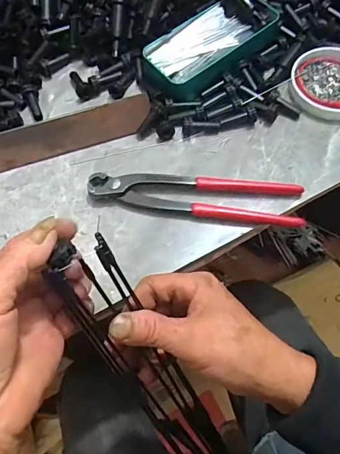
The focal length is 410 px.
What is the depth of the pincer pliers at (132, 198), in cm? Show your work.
Edge pixels: (88, 180), (299, 196)
Real span parallel to the image plane ~ 20.0 cm
Span in the image = sqrt((299 - 88)**2 + (196 - 180)**2) = 212 px
Depth = focal length * real span / span in the image = 410 * 20.0 / 212 = 38.7 cm
